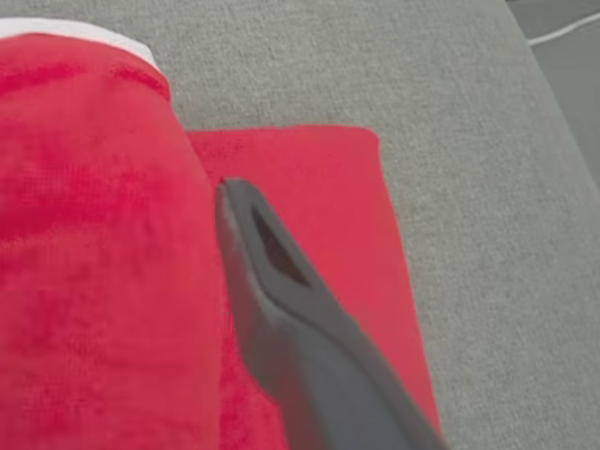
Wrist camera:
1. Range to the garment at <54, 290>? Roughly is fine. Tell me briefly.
Roughly 0.17 meters.
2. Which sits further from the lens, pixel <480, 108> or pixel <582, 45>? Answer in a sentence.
Pixel <582, 45> is deeper.
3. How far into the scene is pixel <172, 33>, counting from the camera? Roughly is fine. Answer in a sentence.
It's 0.29 meters away.
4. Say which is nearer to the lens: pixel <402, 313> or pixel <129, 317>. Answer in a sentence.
It looks like pixel <129, 317> is nearer.
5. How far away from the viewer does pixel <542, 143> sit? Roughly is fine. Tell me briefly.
0.35 meters or so.
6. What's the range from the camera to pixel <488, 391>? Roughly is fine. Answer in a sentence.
The depth is 0.28 meters.
